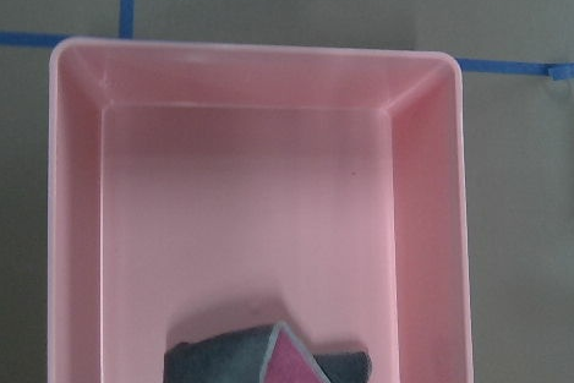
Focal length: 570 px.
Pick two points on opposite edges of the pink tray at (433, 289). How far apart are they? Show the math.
Physical size ~ 24.2 cm
Edges: (49, 274), (466, 274)
Size in the image = 466 - 49 = 417 px
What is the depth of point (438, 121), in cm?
37.6
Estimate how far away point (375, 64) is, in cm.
35.9
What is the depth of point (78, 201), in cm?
35.7
